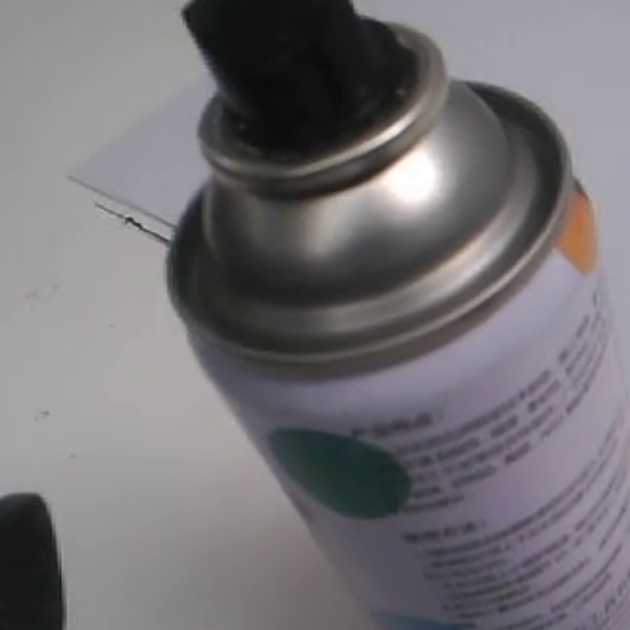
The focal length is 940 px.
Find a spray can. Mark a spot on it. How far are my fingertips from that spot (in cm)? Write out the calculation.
Where the fingertips would meet: pixel (442, 613), depth ~ 12.0 cm
Spray can: pixel (387, 279), depth ~ 11.4 cm
Forward = object depth - fingertip depth = 11.4 - 12.0 = -0.6 cm
Right of the fingertips ~ -0.7 cm
Down from the fingertips ~ -4.2 cm
Distance = sqrt(forward**2 + right**2 + down**2) = sqrt((-0.6)**2 + (-0.7)**2 + (-4.2)**2) = 4.3 cm
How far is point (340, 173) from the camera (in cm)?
11.1
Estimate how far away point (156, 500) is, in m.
0.287
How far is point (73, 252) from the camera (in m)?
0.390
